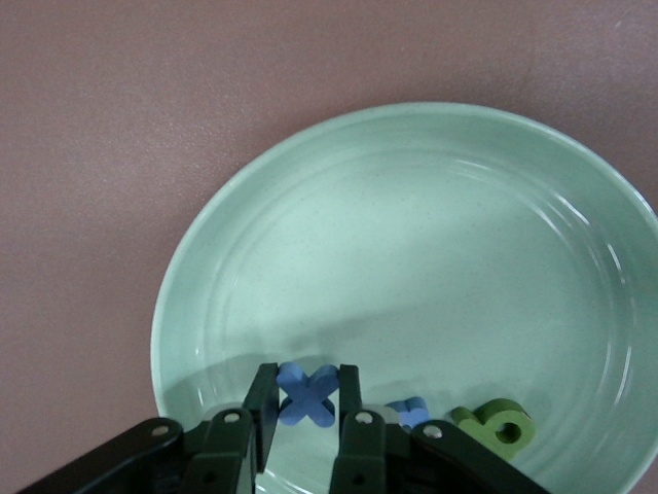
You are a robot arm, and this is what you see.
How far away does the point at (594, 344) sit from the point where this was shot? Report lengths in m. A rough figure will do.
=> 0.17
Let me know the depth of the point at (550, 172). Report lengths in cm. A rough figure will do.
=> 14
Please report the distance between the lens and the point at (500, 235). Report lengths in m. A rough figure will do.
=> 0.16
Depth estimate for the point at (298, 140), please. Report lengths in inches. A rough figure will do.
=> 5
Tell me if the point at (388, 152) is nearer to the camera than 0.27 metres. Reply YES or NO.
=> YES
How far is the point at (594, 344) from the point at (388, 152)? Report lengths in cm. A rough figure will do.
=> 12
